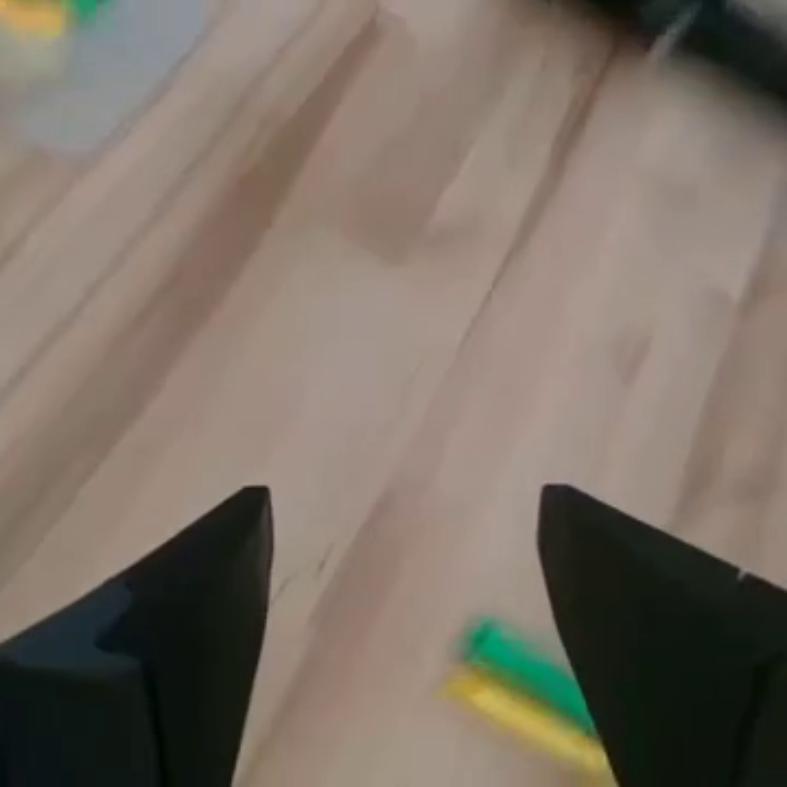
Measured from the fingertips, the yellow marker near <475, 687> is 21.2 cm away.
Centering the claw on the green marker near <499, 652> means moving it 5.3 cm right and 14.4 cm down.
The forward offset of the green marker near <499, 652> from the gripper's fingertips along the gripper's pointing direction is 14.5 cm.
